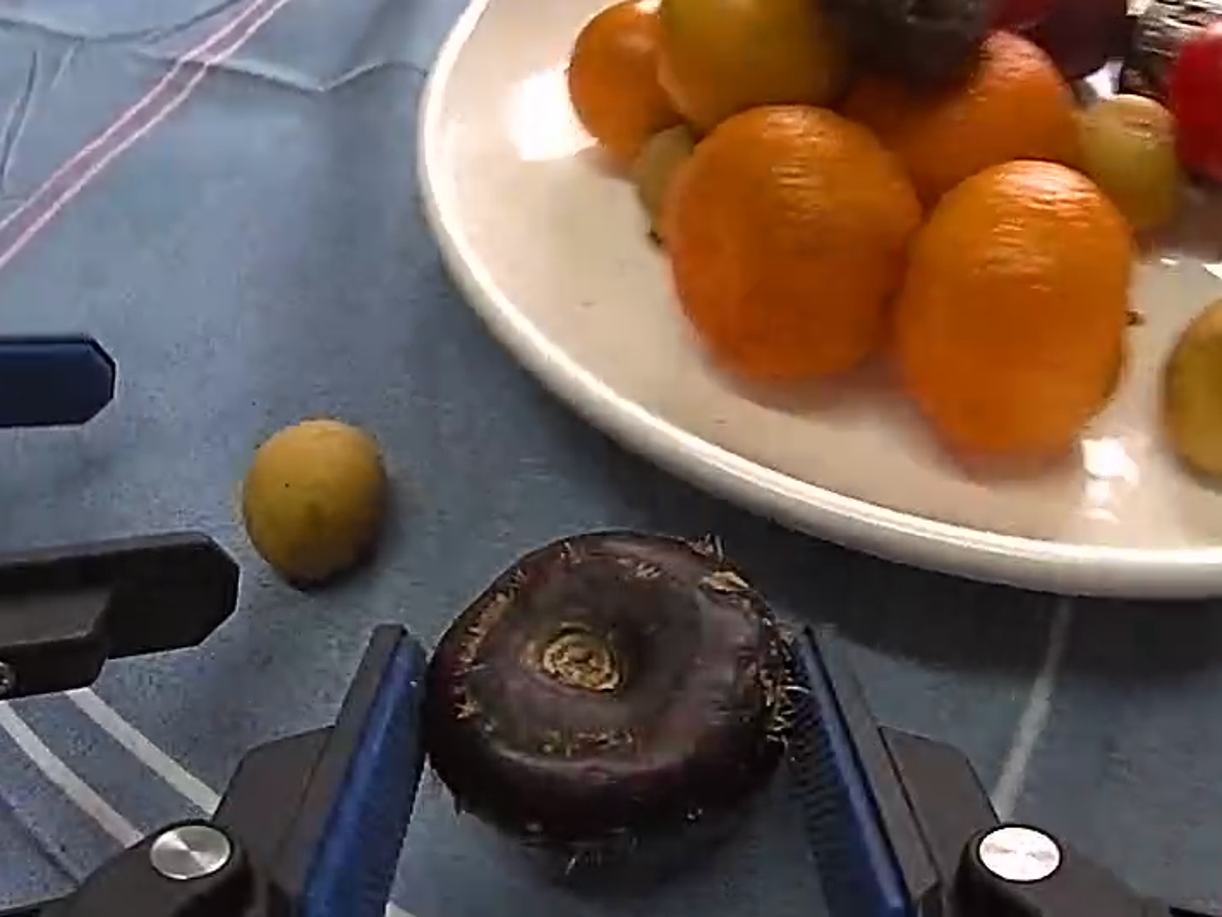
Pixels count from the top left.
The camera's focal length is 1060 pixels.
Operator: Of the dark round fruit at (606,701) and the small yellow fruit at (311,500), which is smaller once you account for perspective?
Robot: the small yellow fruit
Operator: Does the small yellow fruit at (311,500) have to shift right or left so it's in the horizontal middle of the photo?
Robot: right
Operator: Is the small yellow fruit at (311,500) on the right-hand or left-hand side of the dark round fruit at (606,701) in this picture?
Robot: left
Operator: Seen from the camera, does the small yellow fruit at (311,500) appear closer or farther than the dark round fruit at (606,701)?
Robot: farther
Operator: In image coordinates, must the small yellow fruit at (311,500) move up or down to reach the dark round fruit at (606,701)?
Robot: down
